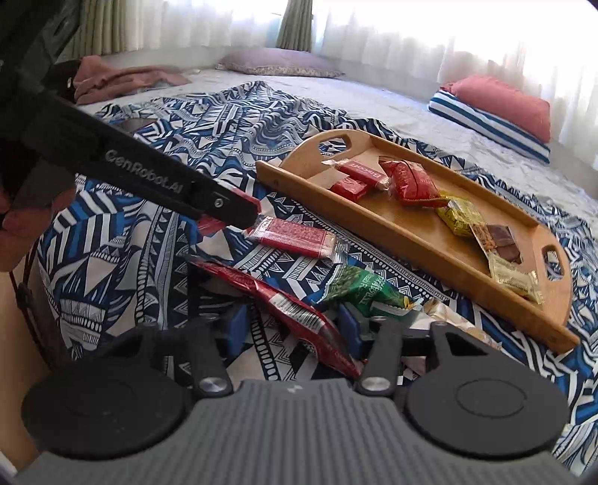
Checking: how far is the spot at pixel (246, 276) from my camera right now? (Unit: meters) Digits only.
0.170
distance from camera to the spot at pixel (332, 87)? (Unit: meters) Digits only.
1.056
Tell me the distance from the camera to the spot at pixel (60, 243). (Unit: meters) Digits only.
0.175
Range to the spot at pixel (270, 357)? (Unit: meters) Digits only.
0.141
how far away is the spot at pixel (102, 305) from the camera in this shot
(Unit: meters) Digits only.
0.145
